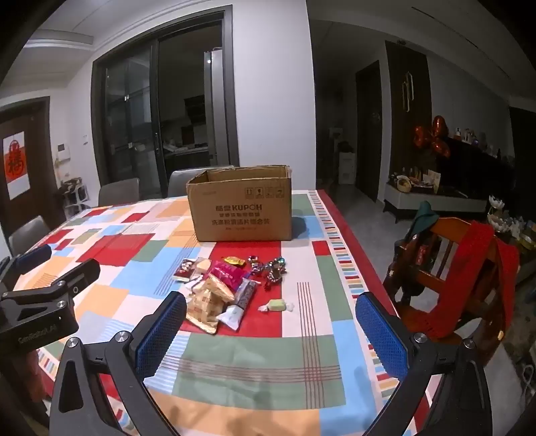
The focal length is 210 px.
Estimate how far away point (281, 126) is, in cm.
141.1
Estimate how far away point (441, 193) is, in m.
1.949
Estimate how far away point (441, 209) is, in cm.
198.5
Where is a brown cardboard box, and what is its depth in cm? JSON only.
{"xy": [244, 203], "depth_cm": 44.2}
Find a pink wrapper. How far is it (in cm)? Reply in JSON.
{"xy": [227, 273], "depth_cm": 35.4}
